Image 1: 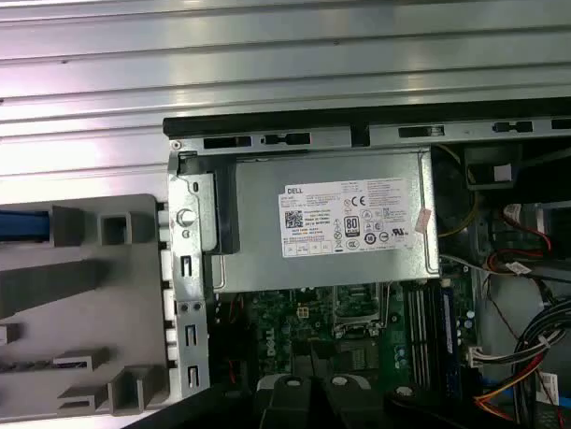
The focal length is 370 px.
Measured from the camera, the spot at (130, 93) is 15.0 inches away.
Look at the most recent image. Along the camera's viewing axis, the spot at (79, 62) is 15.1 inches out.
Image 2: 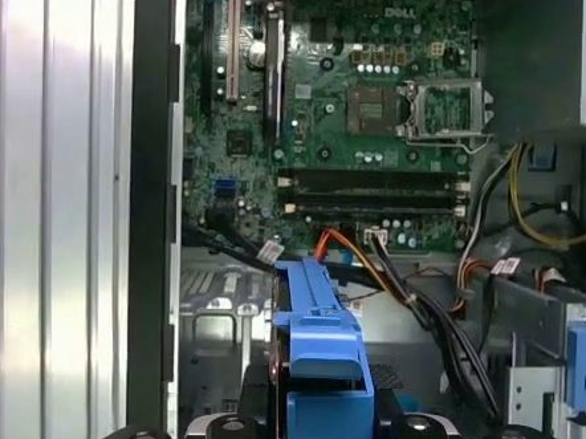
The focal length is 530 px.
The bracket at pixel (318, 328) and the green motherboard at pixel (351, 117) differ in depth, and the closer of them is the bracket.
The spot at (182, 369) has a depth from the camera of 17.9 inches.
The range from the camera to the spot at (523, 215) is 18.2 inches.
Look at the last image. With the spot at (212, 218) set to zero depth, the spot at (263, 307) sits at -4.2 inches.
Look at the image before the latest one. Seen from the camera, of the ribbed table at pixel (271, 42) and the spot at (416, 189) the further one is the ribbed table at pixel (271, 42).
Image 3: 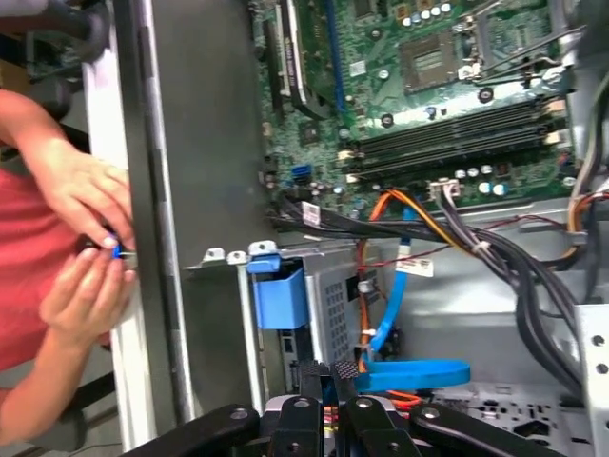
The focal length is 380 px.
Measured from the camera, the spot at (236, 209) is 12.1 inches away.
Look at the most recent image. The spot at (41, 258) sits 25.2 inches from the camera.
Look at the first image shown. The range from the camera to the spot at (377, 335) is 14.0 inches.
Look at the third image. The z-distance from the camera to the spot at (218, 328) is 10.8 inches.
